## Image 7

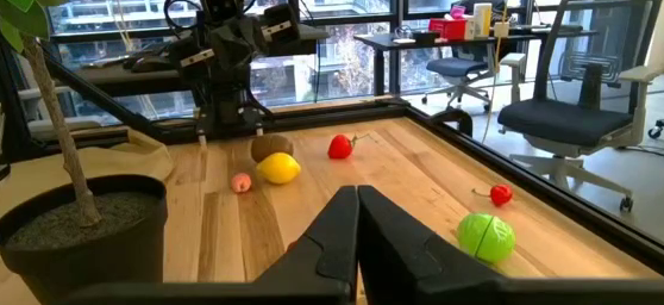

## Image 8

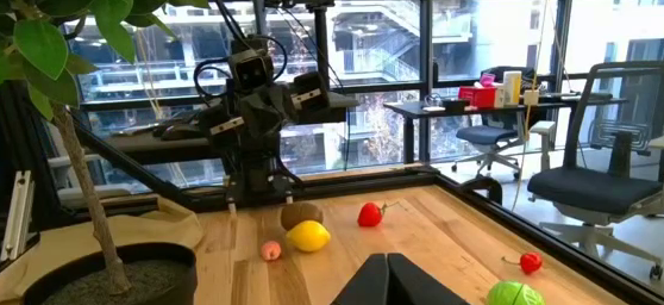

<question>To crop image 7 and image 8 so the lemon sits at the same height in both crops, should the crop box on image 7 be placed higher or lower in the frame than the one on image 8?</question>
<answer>higher</answer>
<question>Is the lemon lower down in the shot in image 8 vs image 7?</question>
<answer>yes</answer>
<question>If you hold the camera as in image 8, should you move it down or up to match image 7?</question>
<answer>down</answer>
